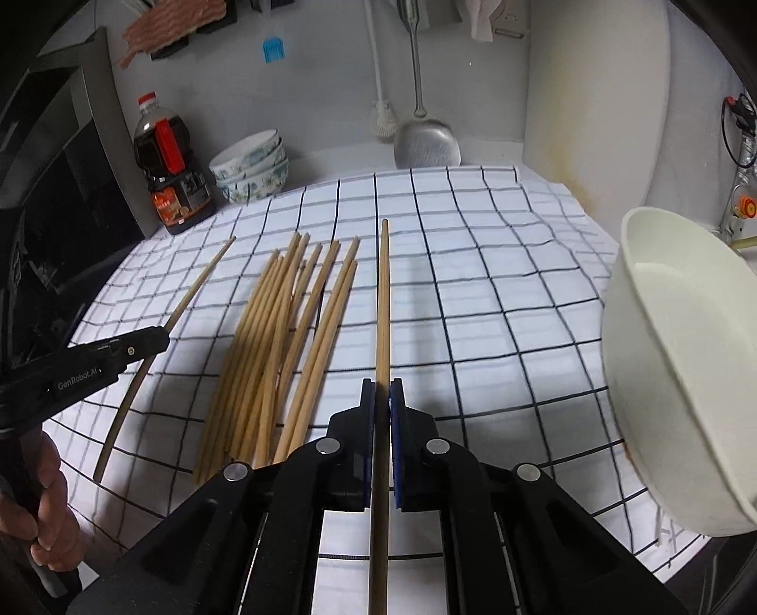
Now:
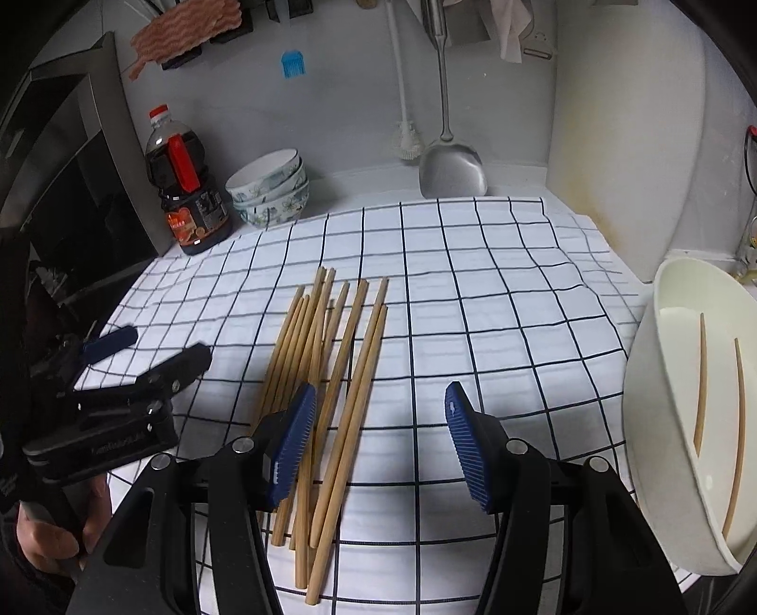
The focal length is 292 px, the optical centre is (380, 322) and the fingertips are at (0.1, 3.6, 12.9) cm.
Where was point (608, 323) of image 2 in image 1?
[582, 275]
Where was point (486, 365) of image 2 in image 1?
[453, 311]
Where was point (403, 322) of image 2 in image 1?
[372, 275]
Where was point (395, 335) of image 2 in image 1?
[363, 286]
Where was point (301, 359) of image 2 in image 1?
[271, 313]
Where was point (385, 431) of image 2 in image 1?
[350, 373]
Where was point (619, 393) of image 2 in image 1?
[596, 339]
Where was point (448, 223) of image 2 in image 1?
[420, 190]
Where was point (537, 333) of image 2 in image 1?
[507, 282]
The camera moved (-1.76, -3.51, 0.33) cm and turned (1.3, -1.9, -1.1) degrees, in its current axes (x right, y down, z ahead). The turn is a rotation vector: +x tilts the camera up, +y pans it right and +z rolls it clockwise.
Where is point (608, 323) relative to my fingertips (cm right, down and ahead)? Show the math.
Same point in image 1: (582, 275)
Lens distortion: too large to triangulate
Depth ~ 20.6 cm
Right of the camera ~ 20.8 cm
Down from the camera ~ 0.0 cm
Offset = (right, down, depth) - fingertips = (20.8, 0.0, 20.6) - (0.1, 3.6, 12.9) = (20.7, -3.6, 7.7) cm
Is that point where the fingertips would close? no
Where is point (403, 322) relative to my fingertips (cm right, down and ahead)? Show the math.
Same point in image 1: (372, 275)
Lens distortion: small
Without the rotation = (372, 275) rotated by (-1.3, 1.9, 1.1) degrees = (383, 282)
Disparity in y = 282 - 322 = -40 px
Pixels from centre = 282 - 322 = -40 px
Depth = (focal length * move down - pixels from centre * move ahead) / disparity = (292 * (-3.51) - (-40) * 0.33) / (-40) = (-1024.92 - (-13.2)) / (-40) = -1011.72 / (-40) = 25.3 cm
Right of the camera = (x - centre x) * depth / focal length = (403 - 380) * 25.3 / 292 = 2.0 cm
Down from the camera = (y - centre y) * depth / focal length = (322 - 322) * 25.3 / 292 = 0.0 cm
Offset = (right, down, depth) - fingertips = (2.0, 0.0, 25.3) - (0.1, 3.6, 12.9) = (1.9, -3.6, 12.4) cm
Is that point where the fingertips would close? no
